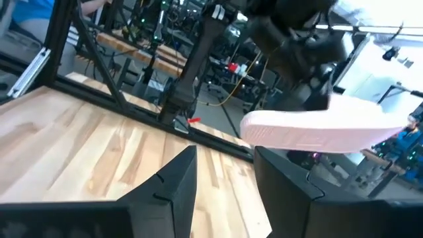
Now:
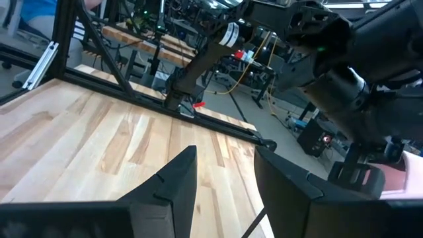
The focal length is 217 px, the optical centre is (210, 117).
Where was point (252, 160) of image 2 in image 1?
[246, 180]
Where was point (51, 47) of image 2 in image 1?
[43, 54]
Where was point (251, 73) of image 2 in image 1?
[243, 85]
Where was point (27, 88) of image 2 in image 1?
[12, 96]
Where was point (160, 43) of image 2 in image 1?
[156, 53]
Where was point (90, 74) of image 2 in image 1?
[82, 83]
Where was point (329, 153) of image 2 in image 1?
[318, 168]
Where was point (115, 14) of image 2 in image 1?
[112, 22]
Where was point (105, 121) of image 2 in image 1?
[95, 136]
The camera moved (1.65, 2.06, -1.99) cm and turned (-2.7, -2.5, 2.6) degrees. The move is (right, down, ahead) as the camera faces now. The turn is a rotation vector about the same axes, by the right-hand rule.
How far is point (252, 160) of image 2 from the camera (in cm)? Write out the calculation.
In image 1: (246, 180)
Lens distortion: small
With the camera's turn undone = (246, 180) rotated by (2.7, 2.5, -2.6) degrees = (258, 168)
Shift in y = 168 - 160 = 8 px, too small to triangulate
Depth ≈ 70.6 cm
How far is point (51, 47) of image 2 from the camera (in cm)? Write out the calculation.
In image 1: (43, 54)
Lens distortion: small
With the camera's turn undone = (43, 54) rotated by (2.7, 2.5, -2.6) degrees = (53, 52)
Shift in y = 52 - 47 = 5 px, too small to triangulate
Depth ≈ 60.6 cm
